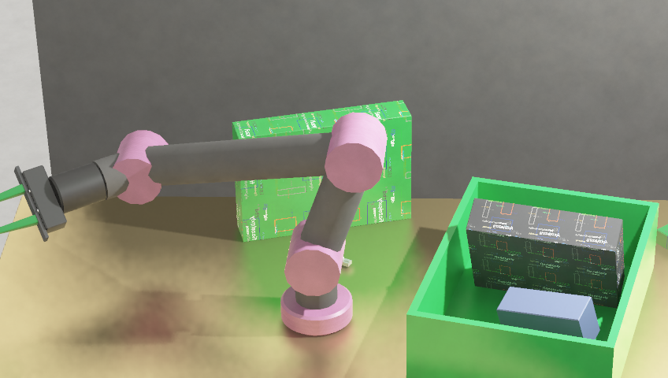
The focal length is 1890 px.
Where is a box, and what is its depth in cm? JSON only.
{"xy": [546, 250], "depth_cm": 284.1}
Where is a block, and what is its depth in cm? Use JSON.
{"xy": [549, 313], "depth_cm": 270.7}
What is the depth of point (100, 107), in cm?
348.6
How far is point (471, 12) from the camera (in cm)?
335.4
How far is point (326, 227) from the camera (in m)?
2.804
